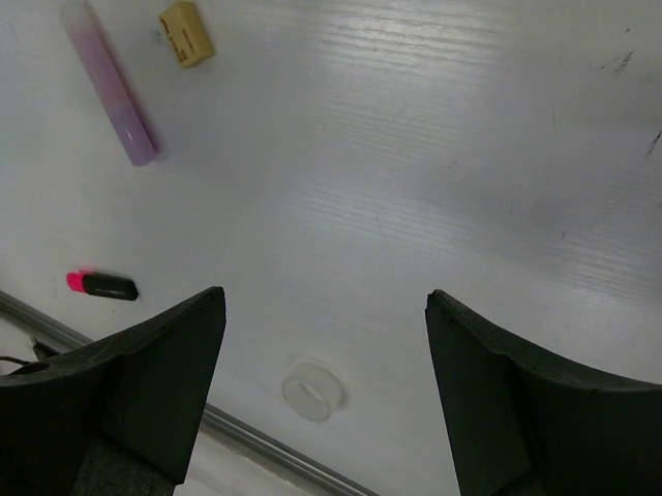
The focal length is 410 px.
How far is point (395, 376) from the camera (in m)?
0.311
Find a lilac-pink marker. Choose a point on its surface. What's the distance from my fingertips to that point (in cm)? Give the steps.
Where the fingertips would meet: pixel (324, 297), depth ~ 14.9 cm
Lilac-pink marker: pixel (77, 16), depth ~ 29.1 cm
Forward = object depth - fingertip depth = 29.1 - 14.9 = 14.2 cm
Right of the fingertips ~ -18.5 cm
Down from the fingertips ~ -18.5 cm
Total distance = sqrt(forward**2 + right**2 + down**2) = sqrt(14.2**2 + (-18.5)**2 + (-18.5)**2) = 29.8 cm
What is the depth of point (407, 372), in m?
0.304
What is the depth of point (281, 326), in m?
0.347
